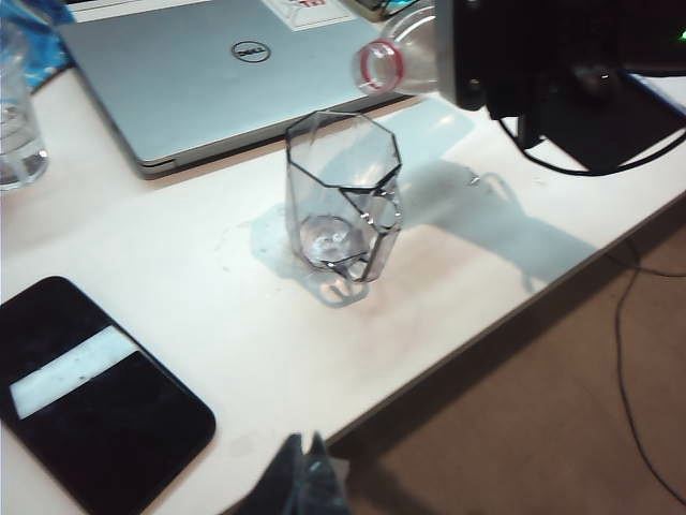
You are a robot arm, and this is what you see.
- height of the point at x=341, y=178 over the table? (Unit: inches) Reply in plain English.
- Its height is 2.5 in.
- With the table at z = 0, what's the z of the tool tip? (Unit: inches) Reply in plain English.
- The tips are 8.6 in up.
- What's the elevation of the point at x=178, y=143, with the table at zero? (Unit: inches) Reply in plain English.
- Its height is 0.8 in.
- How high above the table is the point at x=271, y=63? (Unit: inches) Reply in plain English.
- Its height is 0.8 in.
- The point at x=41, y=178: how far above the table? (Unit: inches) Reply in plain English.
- Its height is 0.0 in.
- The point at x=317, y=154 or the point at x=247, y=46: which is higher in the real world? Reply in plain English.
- It's the point at x=317, y=154.
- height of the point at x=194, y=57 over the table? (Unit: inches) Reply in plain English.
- Its height is 0.8 in.
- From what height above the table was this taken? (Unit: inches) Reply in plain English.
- The camera is at 12.5 in.
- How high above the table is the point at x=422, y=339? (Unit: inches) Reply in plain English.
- Its height is 0.0 in.
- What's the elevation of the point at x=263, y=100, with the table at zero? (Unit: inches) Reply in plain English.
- It's 0.8 in up.
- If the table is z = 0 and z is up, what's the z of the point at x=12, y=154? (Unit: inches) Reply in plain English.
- It's 1.3 in up.
